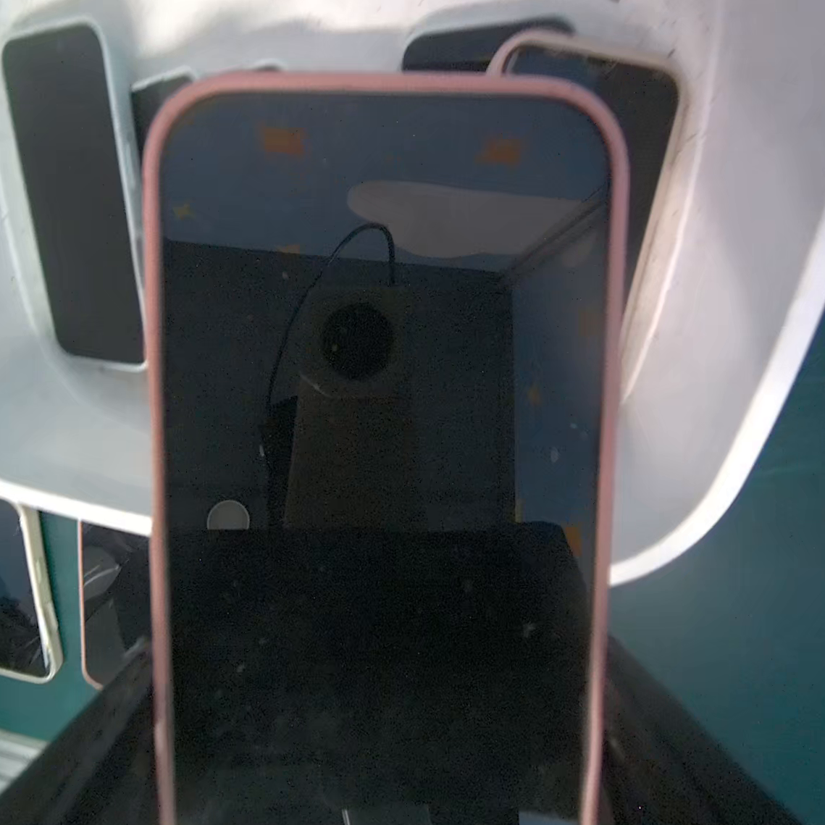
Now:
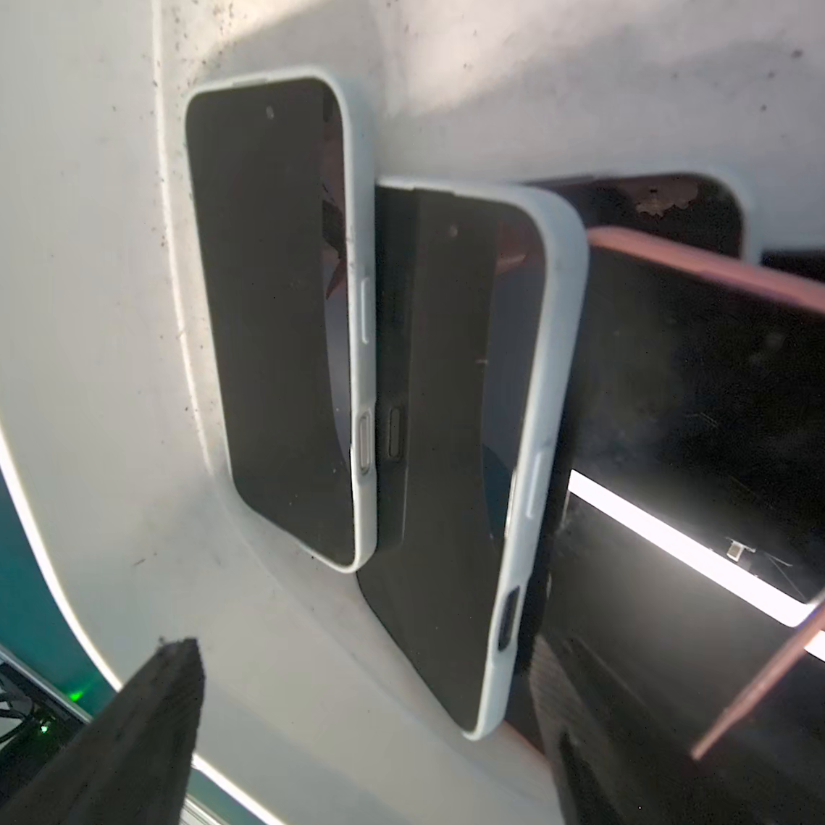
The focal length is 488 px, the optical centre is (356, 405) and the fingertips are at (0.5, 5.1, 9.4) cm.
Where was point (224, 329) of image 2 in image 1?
[40, 214]
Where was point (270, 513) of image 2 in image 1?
[82, 351]
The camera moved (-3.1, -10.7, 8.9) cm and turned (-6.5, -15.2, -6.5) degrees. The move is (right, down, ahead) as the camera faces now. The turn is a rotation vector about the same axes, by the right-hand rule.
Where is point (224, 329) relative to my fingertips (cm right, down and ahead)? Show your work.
Match in image 1: (40, 214)
Lens distortion: small, but non-square pixels can throw off triangulation
Depth ≈ 16.4 cm
Right of the camera ≈ -4.5 cm
Down from the camera ≈ -2.4 cm
Offset = (right, down, depth) - fingertips = (-4.5, -2.4, 16.4) - (0.5, 5.1, 9.4) = (-5.0, -7.5, 7.0) cm
Between the fingers? no
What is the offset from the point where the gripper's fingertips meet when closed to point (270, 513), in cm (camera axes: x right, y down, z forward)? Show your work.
Match in image 1: (82, 351)
Lens distortion: small
Without the rotation = (82, 351) rotated by (6.5, 15.2, 6.5) degrees = (239, 281)
Shift in y = 281 - 513 = -232 px
Pixels from centre = 281 - 405 = -124 px
Depth = (focal length × move down - pixels from centre × move ahead) / shift = (488 × (-10.7) - (-124) × 8.9) / (-232) = (-5221.6 - (-1103.6)) / (-232) = -4118 / (-232) = 17.8 cm
Right of the camera ≈ -3.1 cm
Down from the camera ≈ 3.7 cm
Offset = (right, down, depth) - fingertips = (-3.1, 3.7, 17.8) - (0.5, 5.1, 9.4) = (-3.6, -1.4, 8.4) cm
Between the fingers? no
